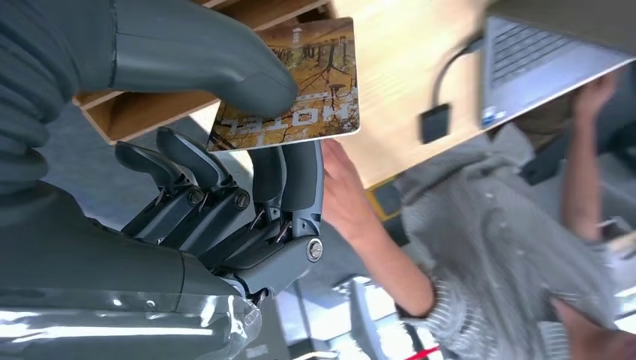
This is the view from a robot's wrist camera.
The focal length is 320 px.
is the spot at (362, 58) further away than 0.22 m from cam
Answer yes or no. yes
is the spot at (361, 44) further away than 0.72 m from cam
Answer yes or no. no
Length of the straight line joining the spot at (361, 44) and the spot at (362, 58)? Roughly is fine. about 0.02 m
